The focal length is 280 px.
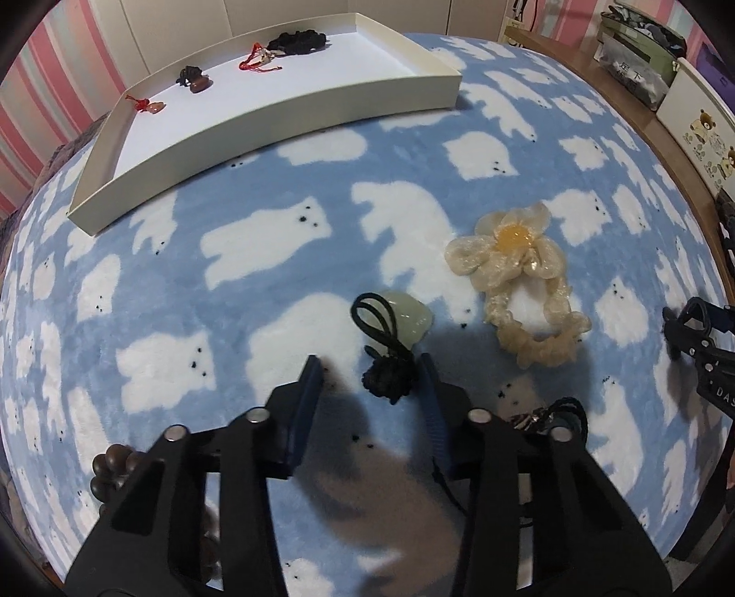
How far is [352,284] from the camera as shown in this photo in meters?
0.139

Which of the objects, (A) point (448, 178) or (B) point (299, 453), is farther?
(A) point (448, 178)

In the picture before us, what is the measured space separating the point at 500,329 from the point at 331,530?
4.87 inches

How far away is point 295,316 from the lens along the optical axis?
5.22 inches

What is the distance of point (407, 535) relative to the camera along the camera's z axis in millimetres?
95

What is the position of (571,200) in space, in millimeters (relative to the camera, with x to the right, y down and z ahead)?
(155, -70, 166)

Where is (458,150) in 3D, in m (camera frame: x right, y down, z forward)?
(0.065, -0.101, 0.177)

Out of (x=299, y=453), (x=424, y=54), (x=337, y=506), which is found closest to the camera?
(x=299, y=453)

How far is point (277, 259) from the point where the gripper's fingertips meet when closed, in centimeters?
7.1

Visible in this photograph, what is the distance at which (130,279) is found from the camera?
0.137 m

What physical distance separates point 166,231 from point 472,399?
20.5 cm

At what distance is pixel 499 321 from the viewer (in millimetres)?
123

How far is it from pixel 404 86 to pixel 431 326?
0.167m

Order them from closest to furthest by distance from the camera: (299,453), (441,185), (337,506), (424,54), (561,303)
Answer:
(299,453), (337,506), (561,303), (441,185), (424,54)

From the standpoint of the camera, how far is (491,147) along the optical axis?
0.592ft

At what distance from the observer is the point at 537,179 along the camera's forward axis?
0.171 meters

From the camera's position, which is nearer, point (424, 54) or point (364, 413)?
point (364, 413)

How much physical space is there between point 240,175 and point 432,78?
0.508 ft

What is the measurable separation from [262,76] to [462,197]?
239 mm

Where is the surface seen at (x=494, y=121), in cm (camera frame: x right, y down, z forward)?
(11.0, -14.8, 19.3)

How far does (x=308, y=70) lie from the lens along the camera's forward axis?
21.7 centimetres

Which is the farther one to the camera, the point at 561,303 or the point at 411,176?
the point at 411,176

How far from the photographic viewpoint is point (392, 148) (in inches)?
6.85

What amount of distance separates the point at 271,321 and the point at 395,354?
0.201 ft

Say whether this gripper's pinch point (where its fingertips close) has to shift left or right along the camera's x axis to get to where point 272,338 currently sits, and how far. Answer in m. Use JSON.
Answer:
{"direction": "left", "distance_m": 0.045}

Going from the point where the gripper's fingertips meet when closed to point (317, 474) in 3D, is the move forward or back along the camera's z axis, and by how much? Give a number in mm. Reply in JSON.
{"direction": "back", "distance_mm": 24}

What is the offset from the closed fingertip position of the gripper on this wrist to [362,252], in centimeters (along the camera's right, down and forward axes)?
(-0.2, -5.6, 1.5)
